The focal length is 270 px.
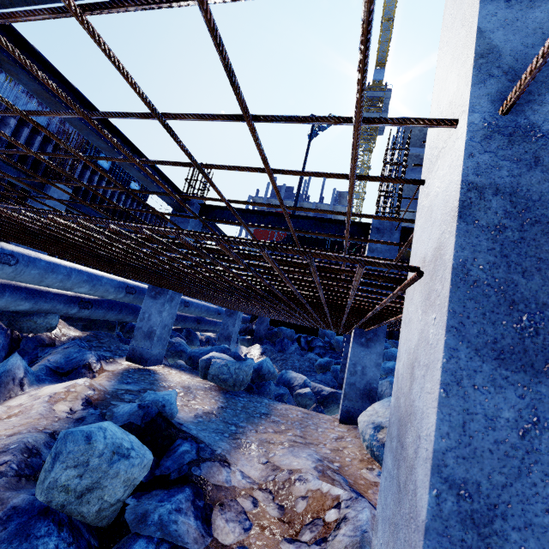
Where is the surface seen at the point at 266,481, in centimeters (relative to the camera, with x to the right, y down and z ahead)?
(-8, 215, 285)

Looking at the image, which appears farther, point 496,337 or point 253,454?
point 253,454

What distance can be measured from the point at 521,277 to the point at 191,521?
9.07 ft

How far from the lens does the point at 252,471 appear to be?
300cm

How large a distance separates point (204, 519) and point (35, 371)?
4.91 meters

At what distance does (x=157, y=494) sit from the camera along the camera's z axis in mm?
2420

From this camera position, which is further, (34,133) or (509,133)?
(34,133)

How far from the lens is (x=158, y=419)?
10.6 feet

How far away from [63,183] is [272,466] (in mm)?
3646

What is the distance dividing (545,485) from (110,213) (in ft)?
61.7

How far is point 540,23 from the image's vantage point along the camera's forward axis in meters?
0.94

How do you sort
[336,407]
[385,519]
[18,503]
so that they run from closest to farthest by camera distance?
[385,519] → [18,503] → [336,407]

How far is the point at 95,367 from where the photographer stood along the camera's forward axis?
5.75 metres

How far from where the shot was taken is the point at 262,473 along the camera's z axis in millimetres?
2988

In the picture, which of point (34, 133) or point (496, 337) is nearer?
point (496, 337)

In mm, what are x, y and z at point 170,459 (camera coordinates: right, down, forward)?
(-1090, 1934, 2871)

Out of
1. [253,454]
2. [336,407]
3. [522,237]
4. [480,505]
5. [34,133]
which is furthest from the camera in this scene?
[34,133]

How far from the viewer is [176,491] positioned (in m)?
2.44

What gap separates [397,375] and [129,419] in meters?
3.11

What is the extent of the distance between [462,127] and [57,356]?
7431 millimetres

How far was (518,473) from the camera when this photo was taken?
26.8 inches

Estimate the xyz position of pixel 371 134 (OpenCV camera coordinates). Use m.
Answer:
(19.07, -27.72, 54.25)

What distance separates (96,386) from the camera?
414 cm
